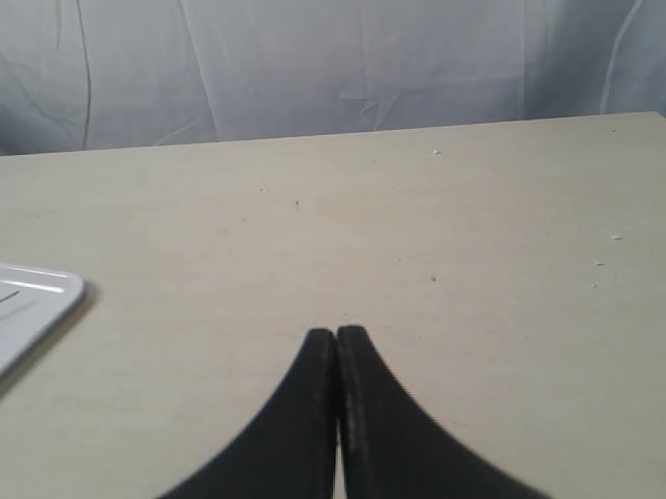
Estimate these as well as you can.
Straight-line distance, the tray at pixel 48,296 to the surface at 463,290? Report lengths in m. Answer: 0.347
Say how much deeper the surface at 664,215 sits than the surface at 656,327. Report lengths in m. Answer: 0.105
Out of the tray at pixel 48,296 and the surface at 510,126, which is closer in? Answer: tray at pixel 48,296
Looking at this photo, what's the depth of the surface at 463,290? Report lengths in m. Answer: 0.401
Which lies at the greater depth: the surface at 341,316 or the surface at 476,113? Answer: surface at 476,113
